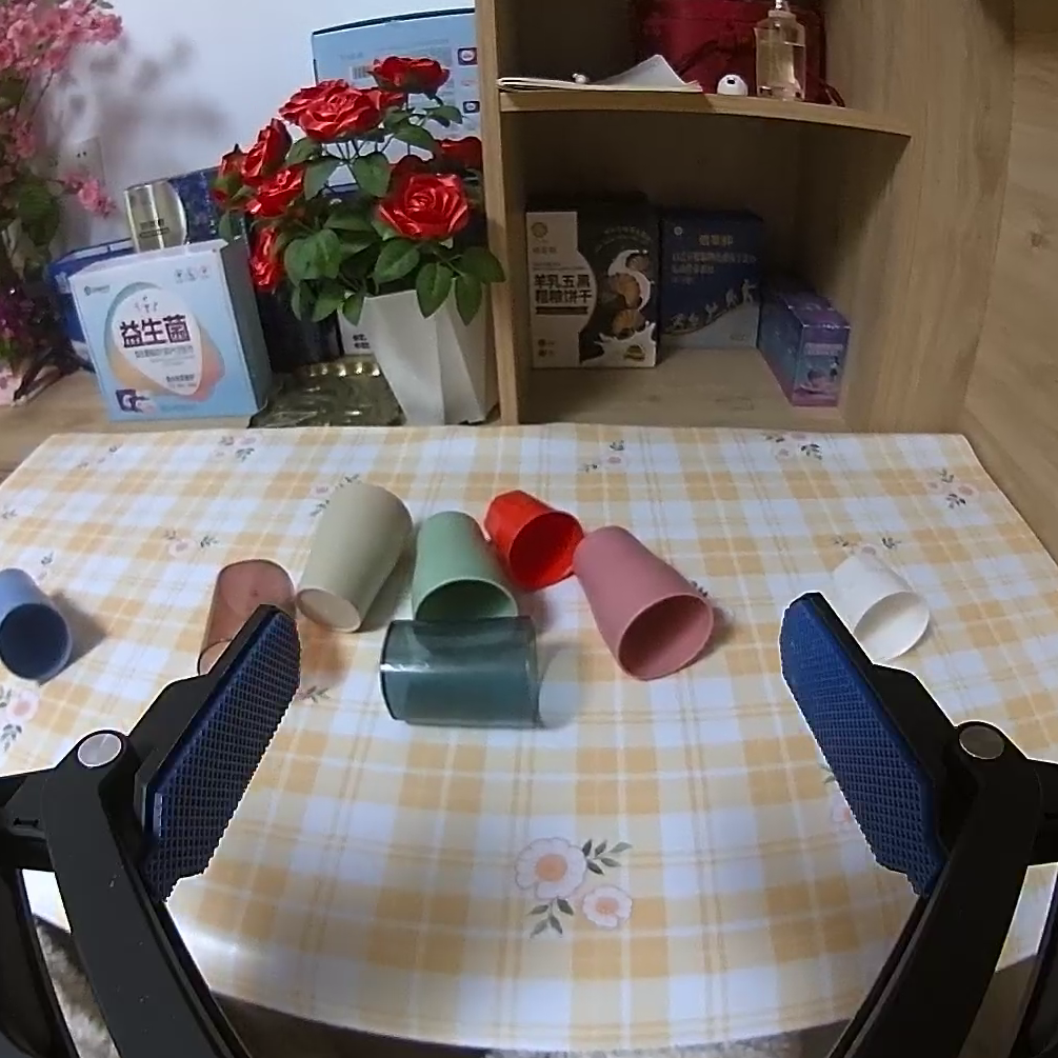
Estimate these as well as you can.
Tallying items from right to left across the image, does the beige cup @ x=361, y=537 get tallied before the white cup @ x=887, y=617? No.
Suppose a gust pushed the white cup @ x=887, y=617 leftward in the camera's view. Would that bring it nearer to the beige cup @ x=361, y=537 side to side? Yes.
